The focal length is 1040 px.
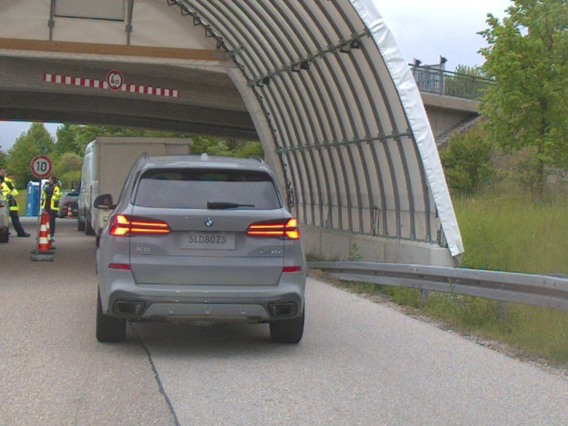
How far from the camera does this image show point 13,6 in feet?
82.1

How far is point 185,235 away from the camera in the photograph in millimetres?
9077

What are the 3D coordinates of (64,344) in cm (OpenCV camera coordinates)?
(-202, 115, 955)

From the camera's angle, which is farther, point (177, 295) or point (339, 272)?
point (339, 272)

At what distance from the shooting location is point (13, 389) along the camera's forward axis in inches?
297

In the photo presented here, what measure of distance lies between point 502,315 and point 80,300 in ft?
17.1

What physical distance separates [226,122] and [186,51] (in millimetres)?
23134

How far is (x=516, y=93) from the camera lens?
2636 cm

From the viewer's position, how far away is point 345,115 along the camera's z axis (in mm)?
21067

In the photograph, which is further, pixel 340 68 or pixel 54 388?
pixel 340 68

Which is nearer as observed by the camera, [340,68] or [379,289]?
[379,289]

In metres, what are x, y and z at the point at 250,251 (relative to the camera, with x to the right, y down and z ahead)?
(-0.30, 0.32, 9.18)

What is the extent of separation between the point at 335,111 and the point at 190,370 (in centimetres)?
1346

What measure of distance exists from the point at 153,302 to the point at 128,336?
27.2 inches

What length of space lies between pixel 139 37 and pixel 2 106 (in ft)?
58.8

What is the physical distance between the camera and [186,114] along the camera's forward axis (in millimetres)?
47598

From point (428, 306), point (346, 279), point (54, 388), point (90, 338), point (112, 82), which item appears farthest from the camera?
point (112, 82)

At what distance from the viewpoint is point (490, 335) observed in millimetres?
11194

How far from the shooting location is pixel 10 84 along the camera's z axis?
36.2 meters

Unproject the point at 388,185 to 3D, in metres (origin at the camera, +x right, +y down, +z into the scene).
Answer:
(1.99, -0.50, 19.87)

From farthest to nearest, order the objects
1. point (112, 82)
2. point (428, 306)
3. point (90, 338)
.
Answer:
point (112, 82), point (428, 306), point (90, 338)

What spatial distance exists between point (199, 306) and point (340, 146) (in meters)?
13.2

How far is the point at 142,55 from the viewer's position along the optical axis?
25.7 m
